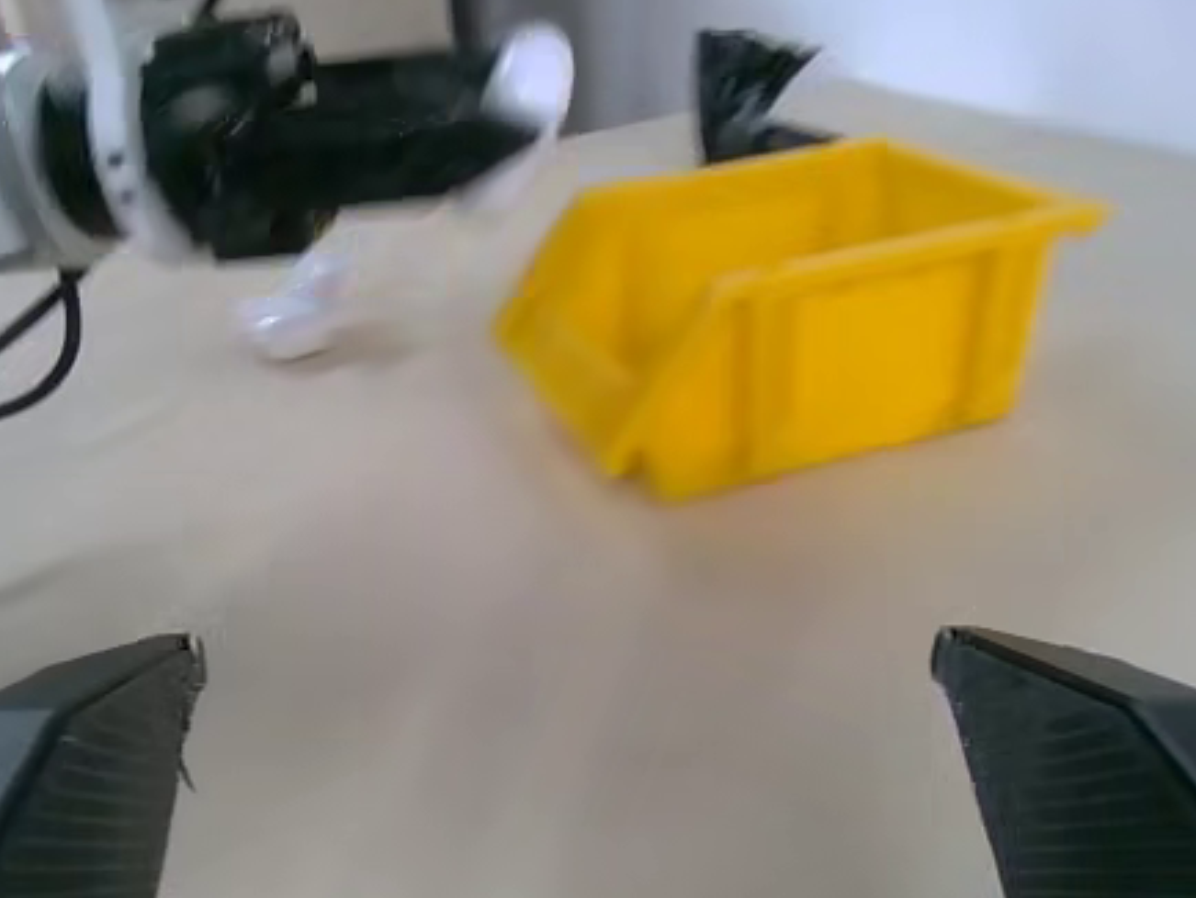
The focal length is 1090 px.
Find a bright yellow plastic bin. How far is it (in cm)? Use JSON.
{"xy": [759, 318], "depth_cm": 33.1}
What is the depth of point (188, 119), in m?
0.281
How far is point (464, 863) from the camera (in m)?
0.252
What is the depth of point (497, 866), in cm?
25.1
